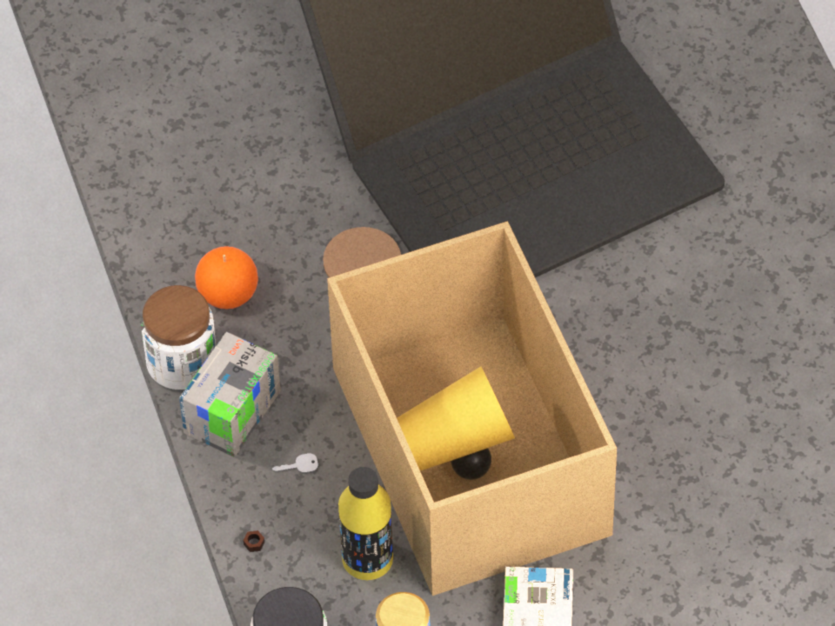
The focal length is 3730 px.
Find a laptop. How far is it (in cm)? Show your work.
Location: (504, 122)
Opposite edges: (353, 169), (622, 42)
Apparent size = √((622 − 353)² + (169 − 42)²) = 297 px
Physical size ≈ 34.9 cm
Distance = focal length × physical size / apparent size = 3730 × 34.9 / 297 = 438.3 cm
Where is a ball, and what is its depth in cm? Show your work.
Location: (472, 464)
Opposite edges: (455, 472), (491, 460)
Apparent size = √((491 − 455)² + (472 − 460)²) = 38 px
Physical size ≈ 3.9 cm
Distance = focal length × physical size / apparent size = 3730 × 3.9 / 38 = 382.8 cm
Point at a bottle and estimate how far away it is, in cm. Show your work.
Location: (365, 526)
Opposite edges: (340, 524), (390, 522)
Apparent size = √((390 − 340)² + (524 − 522)²) = 50 px
Physical size ≈ 5.1 cm
Distance = focal length × physical size / apparent size = 3730 × 5.1 / 50 = 380.5 cm
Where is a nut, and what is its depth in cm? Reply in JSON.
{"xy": [254, 536], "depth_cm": 387.9}
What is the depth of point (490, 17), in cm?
415.2
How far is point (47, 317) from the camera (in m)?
4.97
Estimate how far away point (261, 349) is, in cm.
393.2
